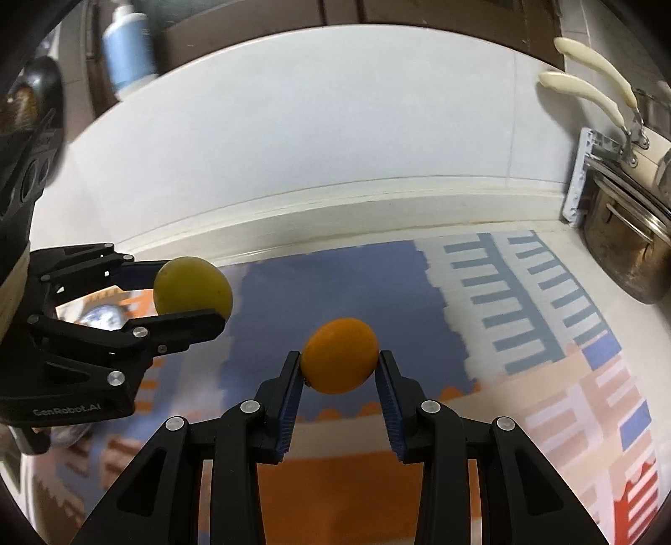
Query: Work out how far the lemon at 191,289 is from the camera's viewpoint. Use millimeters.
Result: 126 mm
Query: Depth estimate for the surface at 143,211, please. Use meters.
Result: 0.261 m
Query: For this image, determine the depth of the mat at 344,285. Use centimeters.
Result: 24.5 cm
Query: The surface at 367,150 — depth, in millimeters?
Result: 251 mm
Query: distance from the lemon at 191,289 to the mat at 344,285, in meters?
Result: 0.147 m
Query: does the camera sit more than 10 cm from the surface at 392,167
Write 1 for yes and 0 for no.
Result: 1
